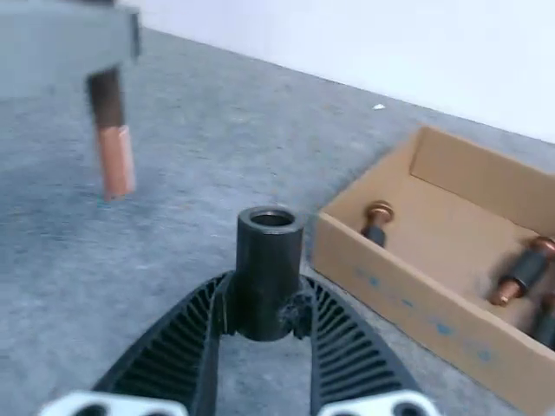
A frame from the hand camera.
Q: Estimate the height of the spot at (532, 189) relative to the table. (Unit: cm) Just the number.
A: 3.5
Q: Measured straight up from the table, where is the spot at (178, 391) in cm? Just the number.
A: 13.4
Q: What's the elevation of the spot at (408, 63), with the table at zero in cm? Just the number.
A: 4.0
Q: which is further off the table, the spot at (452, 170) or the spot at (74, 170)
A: spot at (452, 170)
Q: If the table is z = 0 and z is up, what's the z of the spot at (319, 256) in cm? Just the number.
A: 1.9
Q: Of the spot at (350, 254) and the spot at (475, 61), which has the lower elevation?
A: spot at (350, 254)
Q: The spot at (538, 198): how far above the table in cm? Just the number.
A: 3.0
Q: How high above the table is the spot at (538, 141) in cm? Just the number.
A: 0.0
